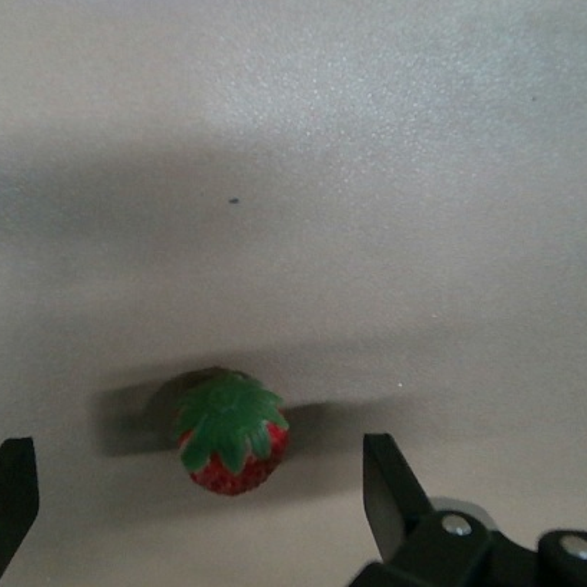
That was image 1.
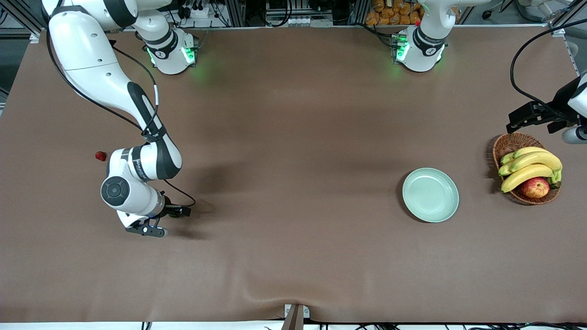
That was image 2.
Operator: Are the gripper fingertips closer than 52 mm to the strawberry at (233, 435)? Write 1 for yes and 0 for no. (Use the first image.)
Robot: 1
